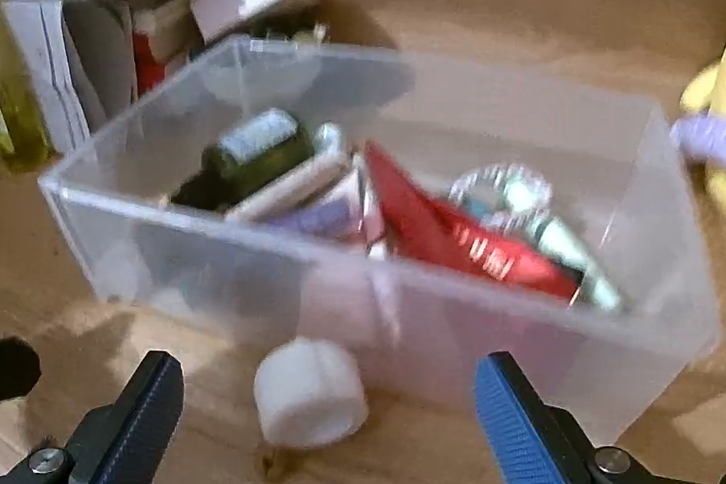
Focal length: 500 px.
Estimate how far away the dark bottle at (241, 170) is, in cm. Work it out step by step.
Actual span ≈ 3.5 cm
Endpoints: (221, 137), (255, 192)
Apparent span = √((255 - 221)² + (192 - 137)²) = 65 px
Distance from the camera = focal length × actual span / apparent span = 500 × 3.5 / 65 = 26.9 cm
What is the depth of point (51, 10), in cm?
26.6
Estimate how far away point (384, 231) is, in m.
0.242
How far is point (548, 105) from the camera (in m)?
0.241
